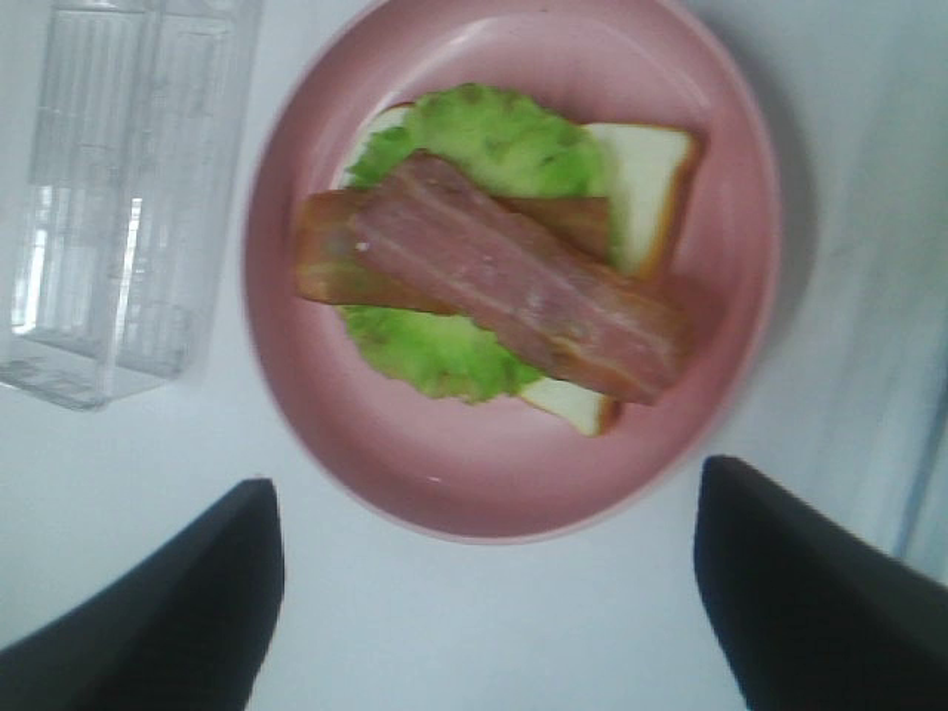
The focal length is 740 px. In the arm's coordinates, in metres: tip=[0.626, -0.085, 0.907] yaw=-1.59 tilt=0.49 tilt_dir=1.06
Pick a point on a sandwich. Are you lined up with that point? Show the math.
Sandwich: pixel (504, 265)
Where the gripper would land: (661, 395)
Gap right in the image ≈ -0.055 m
Gap up in the image ≈ 0.040 m
Image right, in the arm's axes = (cos(yaw), sin(yaw)) = (cos(-1.59), sin(-1.59)) = (-0.019, -1.000)
Image up, in the arm's axes = (-sin(yaw), cos(yaw)) = (1.000, -0.019)
Move = gap right × image right + gap up × image up = -0.055 × (-0.019, -1.000) + 0.040 × (1.000, -0.019) = (0.041, 0.054) m
New position = tip + move = (0.626, -0.085) + (0.041, 0.054) = (0.667, -0.031) m
Distance to move = √(0.041² + 0.054²) = 0.068 m
Lined up (within 0.02 m)? 0.068 ≥ 0.02, so no
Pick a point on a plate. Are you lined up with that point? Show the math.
Plate: pixel (445, 489)
Where the gripper would land: (661, 395)
Gap right in the image ≈ -0.083 m
Gap up in the image ≈ -0.050 m
Image right, in the arm's axes = (cos(yaw), sin(yaw)) = (cos(-1.59), sin(-1.59)) = (-0.019, -1.000)
Image up, in the arm's axes = (-sin(yaw), cos(yaw)) = (1.000, -0.019)
Move = gap right × image right + gap up × image up = -0.083 × (-0.019, -1.000) + (-0.050) × (1.000, -0.019) = (-0.048, 0.084) m
New position = tip + move = (0.626, -0.085) + (-0.048, 0.084) = (0.578, -0.001) m
Distance to move = √((-0.048)² + 0.084²) = 0.097 m
Lined up (within 0.02 m)? 0.097 ≥ 0.02, so no
